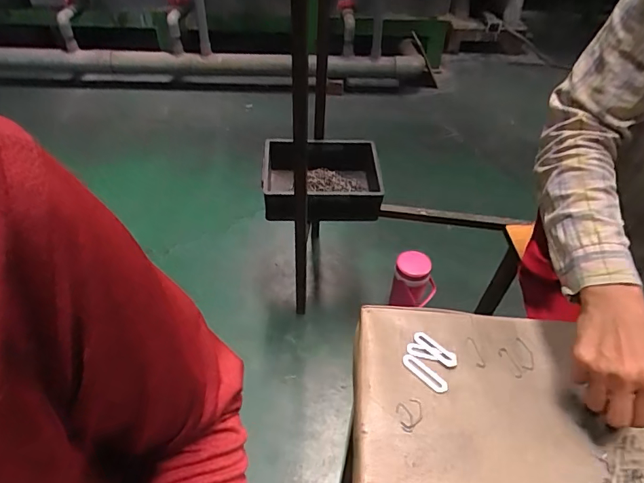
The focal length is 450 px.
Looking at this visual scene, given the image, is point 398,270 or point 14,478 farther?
point 398,270

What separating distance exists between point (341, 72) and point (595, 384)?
2584mm

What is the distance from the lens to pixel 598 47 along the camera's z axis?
52.9cm

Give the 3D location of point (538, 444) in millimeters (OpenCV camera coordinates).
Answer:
(211, 198, 443)

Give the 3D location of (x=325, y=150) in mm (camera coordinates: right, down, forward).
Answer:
(10, -284, 1424)

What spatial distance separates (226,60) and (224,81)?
113 mm

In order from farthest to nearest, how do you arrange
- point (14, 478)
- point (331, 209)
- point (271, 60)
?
1. point (271, 60)
2. point (331, 209)
3. point (14, 478)

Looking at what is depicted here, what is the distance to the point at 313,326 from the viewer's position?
150.6 centimetres

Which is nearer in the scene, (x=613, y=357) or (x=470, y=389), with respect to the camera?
(x=613, y=357)

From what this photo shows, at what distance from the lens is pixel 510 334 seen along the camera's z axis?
1.737 ft

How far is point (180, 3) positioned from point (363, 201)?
1.753 meters

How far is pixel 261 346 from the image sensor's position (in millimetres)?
1492

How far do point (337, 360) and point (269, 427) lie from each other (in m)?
0.270

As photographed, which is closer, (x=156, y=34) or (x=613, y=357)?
(x=613, y=357)

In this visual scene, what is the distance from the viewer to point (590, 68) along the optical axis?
543 mm

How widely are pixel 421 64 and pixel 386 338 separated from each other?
2460 mm

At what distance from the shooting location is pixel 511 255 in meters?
0.919

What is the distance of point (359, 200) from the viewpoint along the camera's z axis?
4.254 feet

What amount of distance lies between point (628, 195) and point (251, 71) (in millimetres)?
2125

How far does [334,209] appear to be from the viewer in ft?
4.239

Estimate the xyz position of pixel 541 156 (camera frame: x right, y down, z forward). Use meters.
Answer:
(0.272, -0.106, 0.563)

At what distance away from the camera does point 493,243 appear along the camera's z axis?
161.0 cm

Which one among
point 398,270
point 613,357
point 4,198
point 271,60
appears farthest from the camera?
point 271,60
